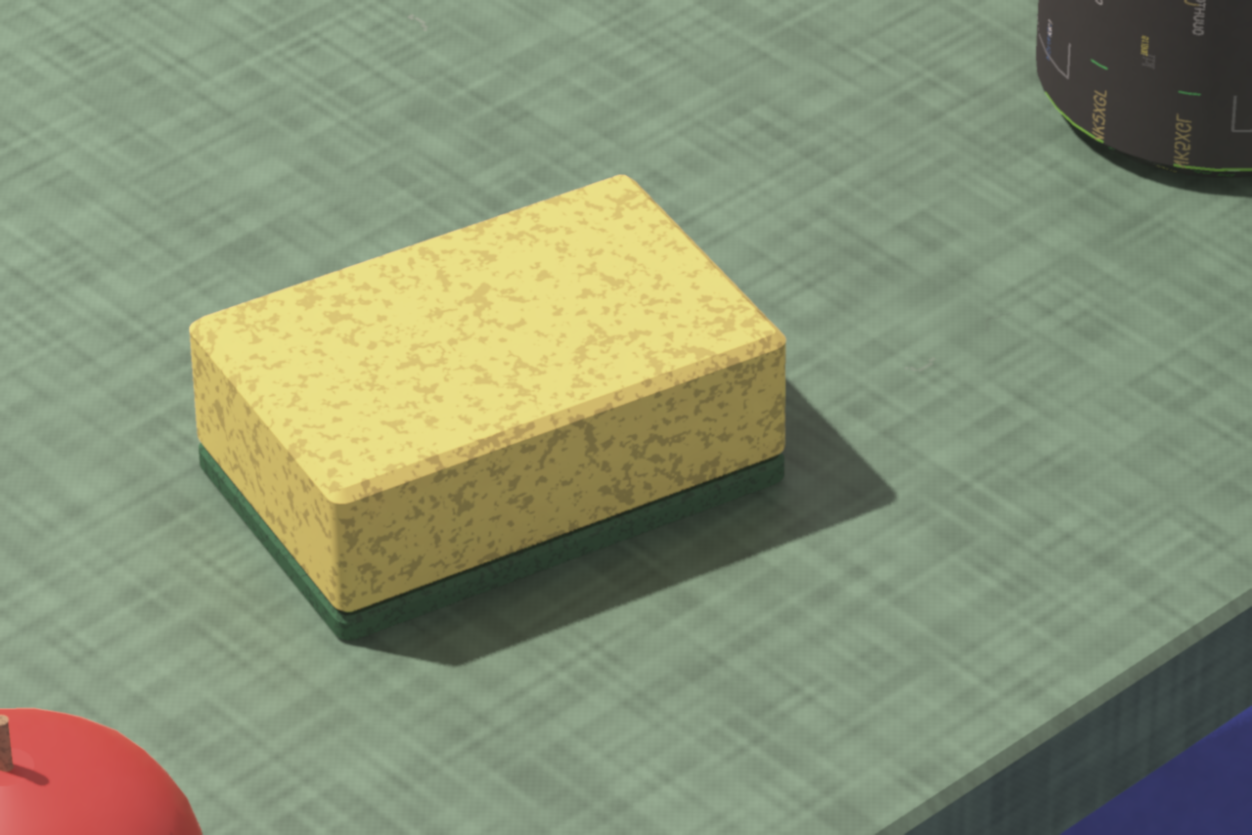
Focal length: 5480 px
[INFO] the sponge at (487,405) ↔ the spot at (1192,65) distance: 17.7 cm
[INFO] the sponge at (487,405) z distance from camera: 99.9 cm
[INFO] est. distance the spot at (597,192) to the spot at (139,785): 20.1 cm
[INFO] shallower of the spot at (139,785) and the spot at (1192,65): The spot at (139,785)
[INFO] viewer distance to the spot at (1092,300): 107.9 cm
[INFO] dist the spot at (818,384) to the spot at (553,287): 6.3 cm
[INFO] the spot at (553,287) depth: 102.6 cm
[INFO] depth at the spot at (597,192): 104.9 cm
